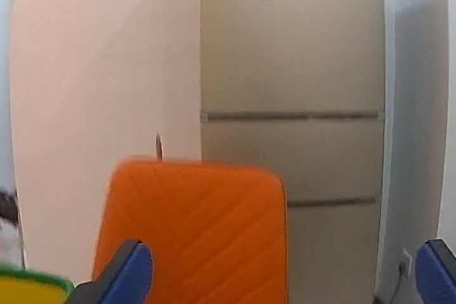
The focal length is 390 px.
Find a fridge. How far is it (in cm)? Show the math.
Position in the image: (292, 65)
Endpoints: (201, 89), (385, 89)
Size in the image = 385 - 201 = 184 px
Actual size ≈ 51.3 cm
Distance = focal length · actual size / size in the image = 390 · 51.3 / 184 = 108.7 cm
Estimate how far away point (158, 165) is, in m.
0.69
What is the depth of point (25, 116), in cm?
145.4
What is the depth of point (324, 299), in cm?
114.9
